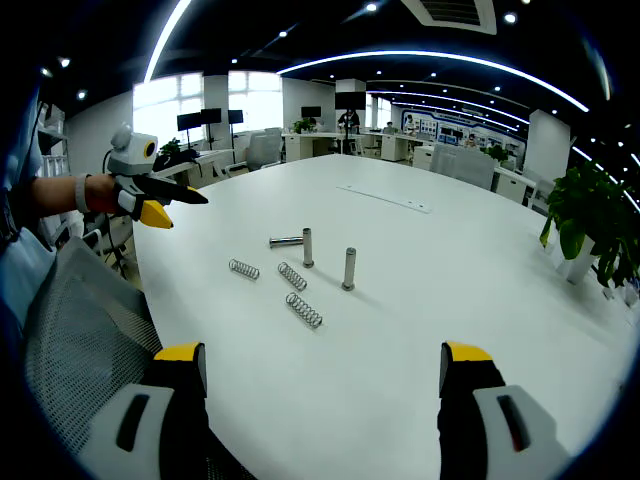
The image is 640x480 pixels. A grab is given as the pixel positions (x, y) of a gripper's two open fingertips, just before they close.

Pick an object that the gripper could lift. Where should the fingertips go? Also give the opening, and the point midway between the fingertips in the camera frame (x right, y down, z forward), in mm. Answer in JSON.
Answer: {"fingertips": [[283, 293], [327, 330]], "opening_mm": 78, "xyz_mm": [-24, 75, 237]}

